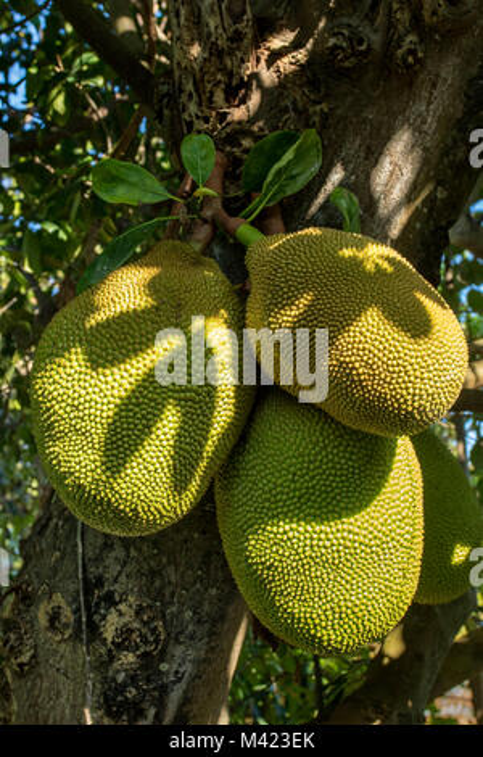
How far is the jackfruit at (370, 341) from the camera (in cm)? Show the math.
Opposite edges: (264, 236), (437, 421)
Actual size ≈ 34.0 cm
Apparent size = √((437 − 264)² + (421 − 236)²) = 253 px
Focal length ≈ 690 px
Distance from the camera = focal length × actual size ÷ apparent size = 690 × 34.0 ÷ 253 = 92.7 cm
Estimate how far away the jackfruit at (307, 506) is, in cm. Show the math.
Opposite edges: (319, 409), (320, 655)
Actual size ≈ 34.4 cm
Apparent size = √((320 − 319)² + (655 − 409)²) = 246 px
Distance from the camera = focal length × actual size ÷ apparent size = 690 × 34.4 ÷ 246 = 96.5 cm
